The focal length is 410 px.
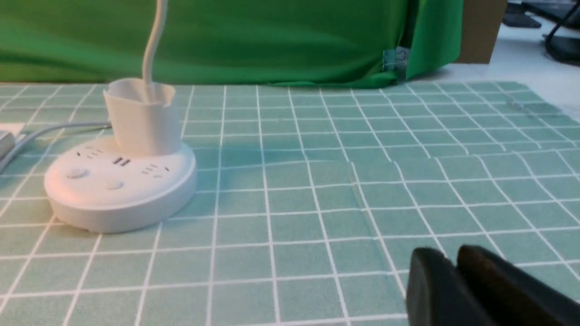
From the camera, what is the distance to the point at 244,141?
479 millimetres

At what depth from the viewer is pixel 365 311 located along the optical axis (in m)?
0.290

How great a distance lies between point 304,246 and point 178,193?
0.405ft

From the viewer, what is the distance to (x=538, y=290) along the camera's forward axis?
3.64 inches

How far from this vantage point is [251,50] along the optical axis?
59.3cm

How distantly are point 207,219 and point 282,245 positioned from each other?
0.075 metres

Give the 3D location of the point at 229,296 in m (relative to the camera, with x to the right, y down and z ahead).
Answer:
(-0.043, 0.094, 0.298)

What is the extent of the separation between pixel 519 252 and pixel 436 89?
33.2 cm

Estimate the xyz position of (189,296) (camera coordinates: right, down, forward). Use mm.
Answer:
(-72, 94, 297)

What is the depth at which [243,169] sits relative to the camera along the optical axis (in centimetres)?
43.4

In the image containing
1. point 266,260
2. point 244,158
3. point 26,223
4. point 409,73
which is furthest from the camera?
point 409,73

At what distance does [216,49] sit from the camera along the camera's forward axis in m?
0.588

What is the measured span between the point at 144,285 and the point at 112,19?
412 millimetres

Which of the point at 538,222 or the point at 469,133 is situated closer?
the point at 538,222

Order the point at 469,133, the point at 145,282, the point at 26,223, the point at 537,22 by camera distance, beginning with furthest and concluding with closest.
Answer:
the point at 537,22
the point at 469,133
the point at 26,223
the point at 145,282

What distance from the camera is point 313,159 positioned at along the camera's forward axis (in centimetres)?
45.2

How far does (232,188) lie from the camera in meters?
0.405

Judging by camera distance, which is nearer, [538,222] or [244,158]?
[538,222]

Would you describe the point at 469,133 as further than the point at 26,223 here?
Yes

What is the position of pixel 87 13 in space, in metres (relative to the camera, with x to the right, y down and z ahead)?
(-0.274, -0.208, 0.558)

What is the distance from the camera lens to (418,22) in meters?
0.587

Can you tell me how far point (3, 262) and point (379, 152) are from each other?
1.207 ft

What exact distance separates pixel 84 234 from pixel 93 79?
0.331m
